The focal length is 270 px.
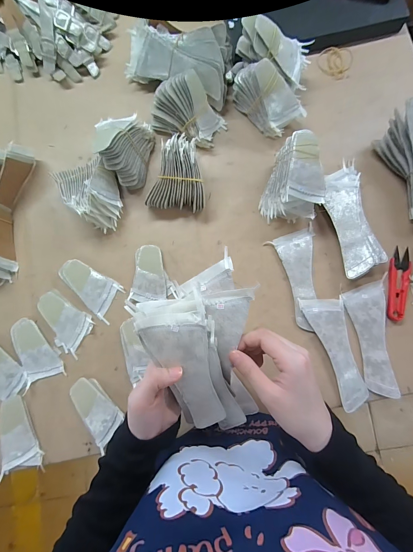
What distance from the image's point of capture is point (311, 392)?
0.26 m

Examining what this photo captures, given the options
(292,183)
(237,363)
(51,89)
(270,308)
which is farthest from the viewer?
(51,89)

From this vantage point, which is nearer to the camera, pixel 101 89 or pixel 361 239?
pixel 361 239

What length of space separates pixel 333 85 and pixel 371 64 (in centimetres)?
7.3

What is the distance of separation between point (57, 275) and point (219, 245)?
272 millimetres

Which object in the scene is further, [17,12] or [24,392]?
[17,12]

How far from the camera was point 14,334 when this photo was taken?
1.372 ft

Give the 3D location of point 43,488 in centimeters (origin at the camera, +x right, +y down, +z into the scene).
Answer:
(-63.5, 82.7, 103.8)

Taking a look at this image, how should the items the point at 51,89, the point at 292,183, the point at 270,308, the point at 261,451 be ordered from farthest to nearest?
1. the point at 51,89
2. the point at 270,308
3. the point at 292,183
4. the point at 261,451

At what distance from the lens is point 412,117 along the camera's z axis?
378 millimetres

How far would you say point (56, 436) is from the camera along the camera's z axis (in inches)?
15.75

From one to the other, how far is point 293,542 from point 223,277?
0.710 ft

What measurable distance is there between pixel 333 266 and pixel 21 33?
0.67 m

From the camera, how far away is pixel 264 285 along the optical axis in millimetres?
426

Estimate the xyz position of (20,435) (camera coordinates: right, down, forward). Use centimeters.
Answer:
(-27.9, 24.0, 40.0)

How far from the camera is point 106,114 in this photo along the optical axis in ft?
1.61

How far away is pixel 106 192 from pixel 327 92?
1.391 feet

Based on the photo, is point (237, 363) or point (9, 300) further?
point (9, 300)

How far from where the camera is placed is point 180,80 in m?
0.39

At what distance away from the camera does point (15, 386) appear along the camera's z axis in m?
0.41

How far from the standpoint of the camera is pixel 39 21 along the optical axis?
1.471 ft

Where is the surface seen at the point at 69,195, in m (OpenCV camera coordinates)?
(-0.207, -0.122, 0.402)

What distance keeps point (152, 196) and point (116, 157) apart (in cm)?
7.4
